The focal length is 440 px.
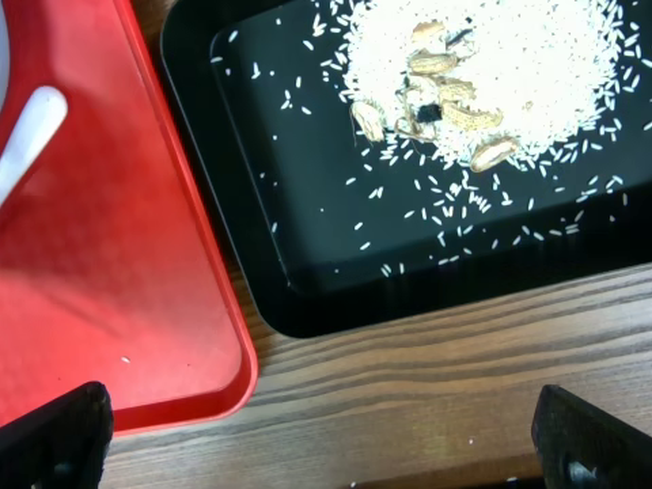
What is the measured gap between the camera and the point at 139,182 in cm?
27.1

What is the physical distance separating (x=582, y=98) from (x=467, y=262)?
105 millimetres

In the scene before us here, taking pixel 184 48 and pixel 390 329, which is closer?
pixel 184 48

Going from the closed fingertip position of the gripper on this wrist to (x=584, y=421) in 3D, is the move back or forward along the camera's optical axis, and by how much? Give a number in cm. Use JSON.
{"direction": "back", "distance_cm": 1.7}

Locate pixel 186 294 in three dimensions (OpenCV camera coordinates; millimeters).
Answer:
(-92, 33, 292)

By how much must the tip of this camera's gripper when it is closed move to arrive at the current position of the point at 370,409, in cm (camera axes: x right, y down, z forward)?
(3.2, 8.0, 21.1)

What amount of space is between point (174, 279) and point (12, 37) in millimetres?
170

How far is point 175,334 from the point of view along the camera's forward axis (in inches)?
11.91

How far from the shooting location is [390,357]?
29.2cm

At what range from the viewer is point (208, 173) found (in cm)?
23.1

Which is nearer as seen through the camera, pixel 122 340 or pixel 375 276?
pixel 375 276

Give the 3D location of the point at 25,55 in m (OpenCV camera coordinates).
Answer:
(-0.177, -0.112, 0.255)

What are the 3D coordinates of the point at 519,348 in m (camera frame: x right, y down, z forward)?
(0.123, 0.066, 0.280)

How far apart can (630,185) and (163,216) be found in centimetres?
27.1

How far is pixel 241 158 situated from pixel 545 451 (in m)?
0.212

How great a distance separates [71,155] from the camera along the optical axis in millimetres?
271

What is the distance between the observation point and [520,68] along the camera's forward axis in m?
0.226

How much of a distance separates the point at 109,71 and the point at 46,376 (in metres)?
0.230

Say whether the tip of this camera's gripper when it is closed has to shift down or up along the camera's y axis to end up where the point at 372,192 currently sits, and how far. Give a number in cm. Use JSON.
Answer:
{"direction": "up", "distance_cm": 6.5}

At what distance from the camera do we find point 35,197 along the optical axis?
282 mm

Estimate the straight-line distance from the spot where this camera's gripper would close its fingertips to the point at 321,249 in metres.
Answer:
0.179

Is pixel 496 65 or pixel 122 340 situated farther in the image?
pixel 122 340

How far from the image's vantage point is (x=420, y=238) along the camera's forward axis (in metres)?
0.262

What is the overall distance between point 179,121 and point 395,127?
0.123m

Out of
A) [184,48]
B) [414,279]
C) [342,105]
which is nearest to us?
[184,48]

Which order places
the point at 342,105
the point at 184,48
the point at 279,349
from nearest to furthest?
the point at 184,48 → the point at 342,105 → the point at 279,349

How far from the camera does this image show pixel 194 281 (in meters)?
0.288
